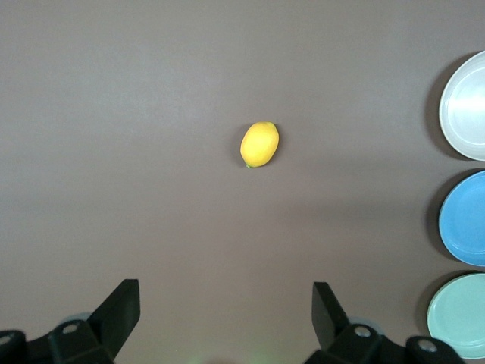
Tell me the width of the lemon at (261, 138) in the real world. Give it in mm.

That'd be about 61 millimeters.

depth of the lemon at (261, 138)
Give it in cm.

Close to 51.8 centimeters.

